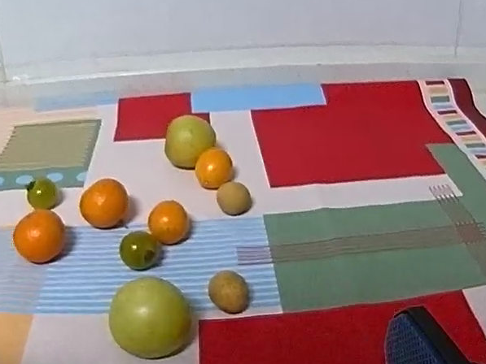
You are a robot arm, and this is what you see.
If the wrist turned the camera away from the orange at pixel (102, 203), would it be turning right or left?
Right.
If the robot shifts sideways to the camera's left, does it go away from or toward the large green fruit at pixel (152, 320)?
Toward.
